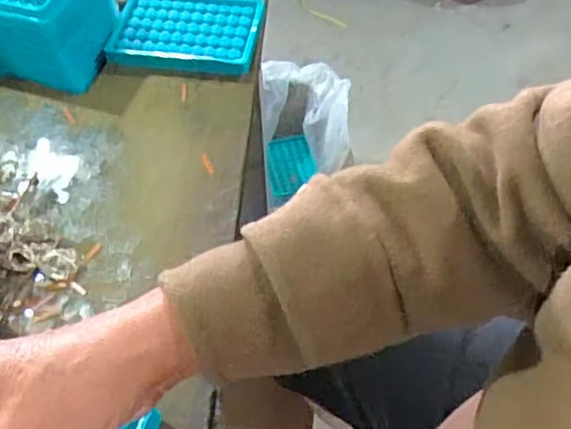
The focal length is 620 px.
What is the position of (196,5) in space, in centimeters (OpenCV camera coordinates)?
(-8.4, -19.7, 58.3)

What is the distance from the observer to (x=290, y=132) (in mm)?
1213

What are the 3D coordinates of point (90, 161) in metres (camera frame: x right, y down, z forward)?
(-0.155, -0.042, 0.493)

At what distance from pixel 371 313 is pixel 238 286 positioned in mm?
68

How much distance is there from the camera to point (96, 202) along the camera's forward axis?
46.9 cm

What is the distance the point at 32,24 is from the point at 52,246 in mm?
184

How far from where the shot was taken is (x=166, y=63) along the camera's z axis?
551 mm

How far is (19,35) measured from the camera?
50.4 centimetres

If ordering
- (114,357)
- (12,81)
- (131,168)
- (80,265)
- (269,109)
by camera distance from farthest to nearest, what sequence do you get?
(269,109) > (12,81) > (131,168) > (80,265) > (114,357)

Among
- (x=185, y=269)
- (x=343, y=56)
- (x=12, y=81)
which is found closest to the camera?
(x=185, y=269)

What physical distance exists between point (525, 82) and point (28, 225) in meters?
1.664

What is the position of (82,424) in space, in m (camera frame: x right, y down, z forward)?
(-0.081, 0.084, 0.248)

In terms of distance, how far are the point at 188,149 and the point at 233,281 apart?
9.80 inches

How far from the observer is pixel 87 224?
458 millimetres

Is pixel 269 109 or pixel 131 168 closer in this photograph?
pixel 131 168

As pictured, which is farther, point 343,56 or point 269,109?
point 343,56

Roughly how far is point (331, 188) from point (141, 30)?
340 millimetres

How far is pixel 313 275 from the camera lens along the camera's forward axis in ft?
0.922

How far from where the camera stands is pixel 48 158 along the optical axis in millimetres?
488

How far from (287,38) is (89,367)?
1459mm

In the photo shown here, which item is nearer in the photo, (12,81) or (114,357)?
(114,357)

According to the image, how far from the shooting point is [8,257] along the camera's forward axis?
43.0 centimetres

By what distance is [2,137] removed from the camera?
51.4 centimetres
